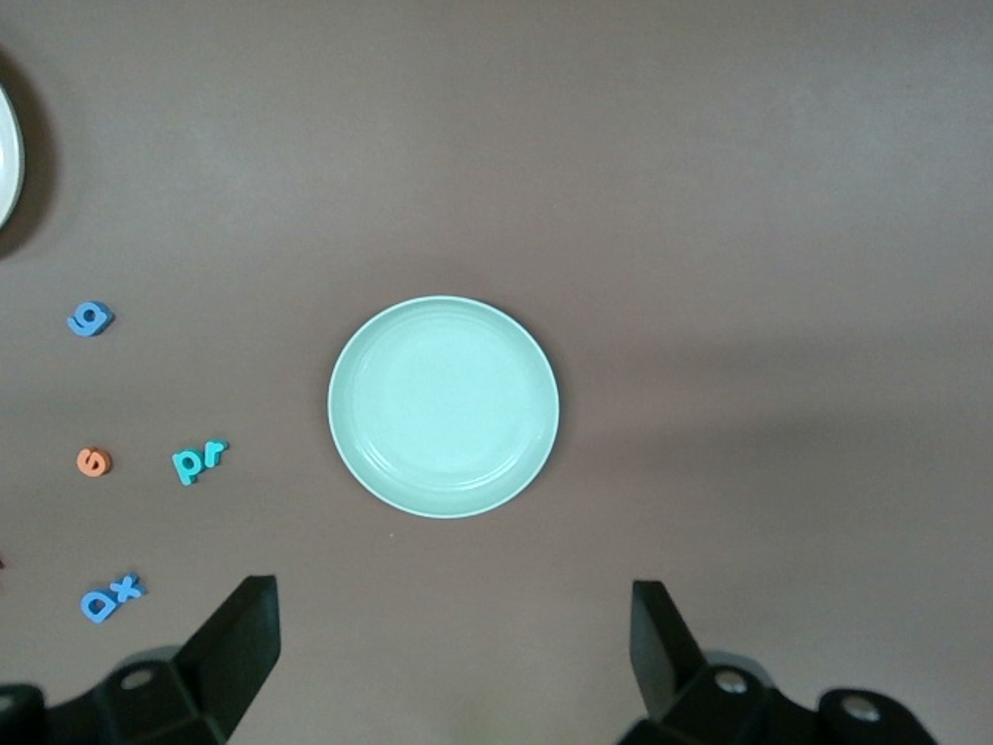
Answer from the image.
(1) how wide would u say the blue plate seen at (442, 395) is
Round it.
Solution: about 20 centimetres
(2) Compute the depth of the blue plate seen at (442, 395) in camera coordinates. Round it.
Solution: about 53 centimetres
